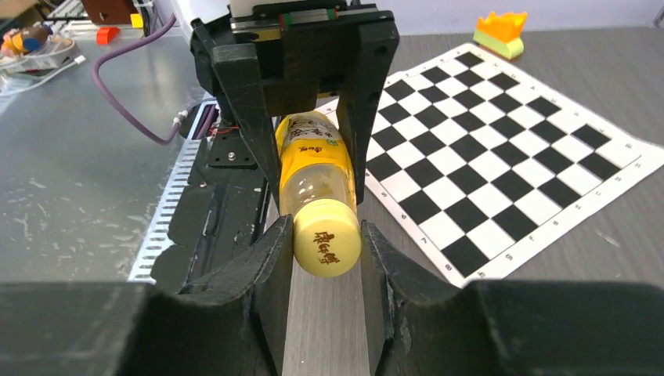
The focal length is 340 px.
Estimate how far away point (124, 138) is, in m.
0.496
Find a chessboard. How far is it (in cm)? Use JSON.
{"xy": [499, 162], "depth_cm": 42.6}
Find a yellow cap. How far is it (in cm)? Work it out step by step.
Position in the image: (326, 234)
Opposite edges: (327, 199), (327, 276)
Size in the image = 276 − 199 = 77 px
Actual size ≈ 3.4 cm
Depth = focal length × actual size / size in the image = 340 × 3.4 / 77 = 15.0 cm
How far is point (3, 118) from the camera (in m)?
0.541
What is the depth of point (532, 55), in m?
0.563
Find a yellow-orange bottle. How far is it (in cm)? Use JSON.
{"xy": [316, 184], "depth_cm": 17.2}
